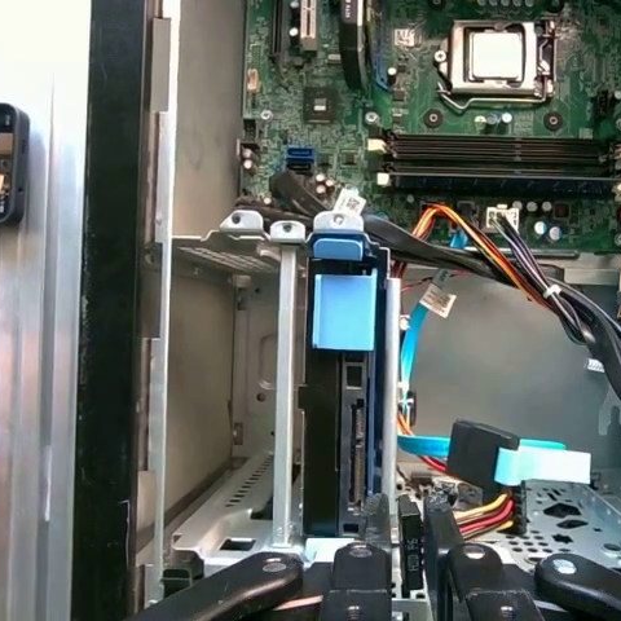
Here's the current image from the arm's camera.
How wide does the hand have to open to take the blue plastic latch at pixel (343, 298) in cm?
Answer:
Around 2.2 cm.
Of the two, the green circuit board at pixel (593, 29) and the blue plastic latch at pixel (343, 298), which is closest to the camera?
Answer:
The blue plastic latch.
